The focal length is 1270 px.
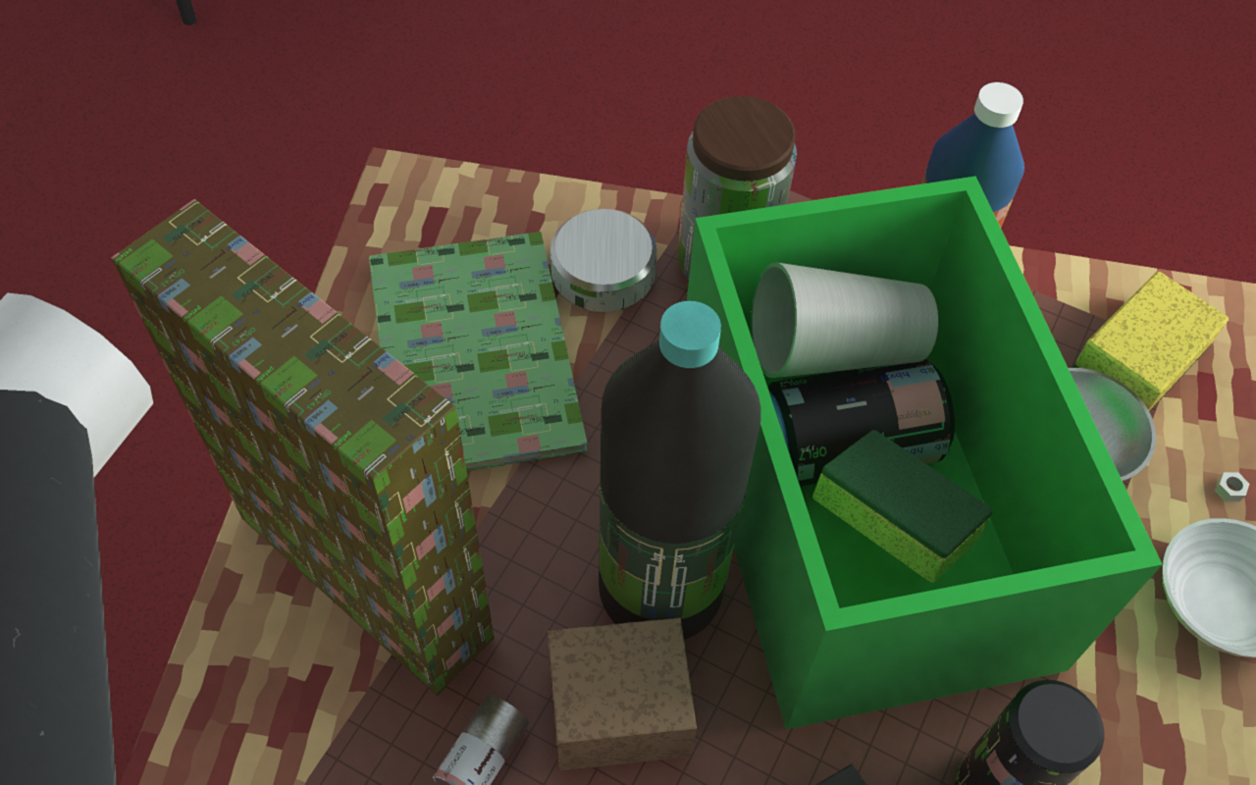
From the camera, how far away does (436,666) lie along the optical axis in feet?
2.658

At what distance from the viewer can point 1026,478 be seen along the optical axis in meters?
0.854

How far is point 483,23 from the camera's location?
2579 mm

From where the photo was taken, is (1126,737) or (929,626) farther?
(1126,737)

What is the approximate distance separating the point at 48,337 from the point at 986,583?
0.497 meters

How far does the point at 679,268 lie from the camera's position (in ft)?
3.433

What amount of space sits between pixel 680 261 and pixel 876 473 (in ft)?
0.919

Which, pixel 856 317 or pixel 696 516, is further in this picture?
pixel 856 317

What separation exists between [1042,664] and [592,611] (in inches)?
11.92

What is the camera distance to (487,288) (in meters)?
1.016

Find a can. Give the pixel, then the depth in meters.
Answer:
[602,260], 1.004 meters

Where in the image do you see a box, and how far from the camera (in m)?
[319, 440], 0.614 m

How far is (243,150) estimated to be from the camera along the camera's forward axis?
2375 mm

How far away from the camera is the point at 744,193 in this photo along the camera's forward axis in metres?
0.922

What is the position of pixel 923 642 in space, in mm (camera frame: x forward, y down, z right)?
(749, 147, 174)

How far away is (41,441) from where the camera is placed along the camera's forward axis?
47.5cm

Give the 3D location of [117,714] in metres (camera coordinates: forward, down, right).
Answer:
(1.792, 0.454, -0.720)

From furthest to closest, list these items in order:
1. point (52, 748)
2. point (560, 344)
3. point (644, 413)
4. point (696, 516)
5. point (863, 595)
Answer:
1. point (560, 344)
2. point (863, 595)
3. point (696, 516)
4. point (644, 413)
5. point (52, 748)

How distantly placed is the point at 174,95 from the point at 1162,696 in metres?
2.155
